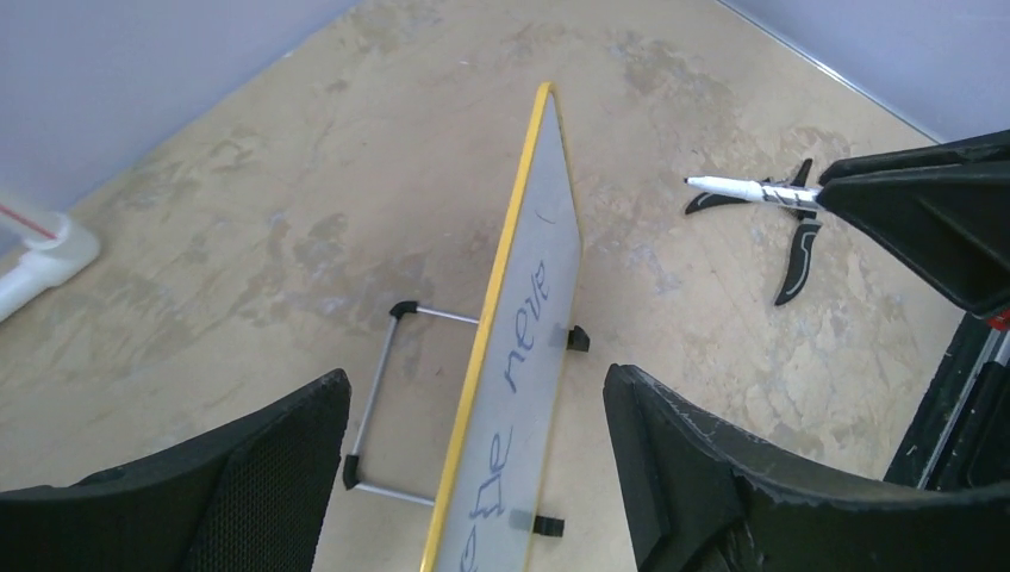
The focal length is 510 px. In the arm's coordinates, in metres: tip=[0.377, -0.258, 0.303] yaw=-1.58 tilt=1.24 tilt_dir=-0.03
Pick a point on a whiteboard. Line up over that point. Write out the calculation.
Whiteboard: pixel (488, 489)
Spot straight below the gripper: (483, 417)
Gap right in the image: about 0.004 m
Gap up in the image: about -0.028 m
Image right, in the arm's axes = (cos(yaw), sin(yaw)) = (cos(-1.58), sin(-1.58)) = (-0.009, -1.000)
Image up, in the arm's axes = (-sin(yaw), cos(yaw)) = (1.000, -0.009)
Move = gap right * image right + gap up * image up = 0.004 * (-0.009, -1.000) + (-0.028) * (1.000, -0.009) = (-0.028, -0.004) m
Goal = tip + move = (0.377, -0.258) + (-0.028, -0.004) = (0.349, -0.262) m
Distance to move = sqrt((-0.028)^2 + (-0.004)^2) = 0.028 m
Lined up before the move (within 0.02 m)? 0.028 >= 0.02, so no
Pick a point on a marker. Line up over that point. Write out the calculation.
Marker: pixel (793, 197)
Spot straight below the gripper: (483, 417)
Gap right in the image: about 0.144 m
Gap up in the image: about 0.097 m
Image right, in the arm's axes = (cos(yaw), sin(yaw)) = (cos(-1.58), sin(-1.58)) = (-0.009, -1.000)
Image up, in the arm's axes = (-sin(yaw), cos(yaw)) = (1.000, -0.009)
Move = gap right * image right + gap up * image up = 0.144 * (-0.009, -1.000) + 0.097 * (1.000, -0.009) = (0.096, -0.145) m
Goal = tip + move = (0.377, -0.258) + (0.096, -0.145) = (0.473, -0.403) m
Distance to move = sqrt(0.096^2 + (-0.145)^2) = 0.174 m
Lined up before the move (within 0.02 m)? 0.174 >= 0.02, so no
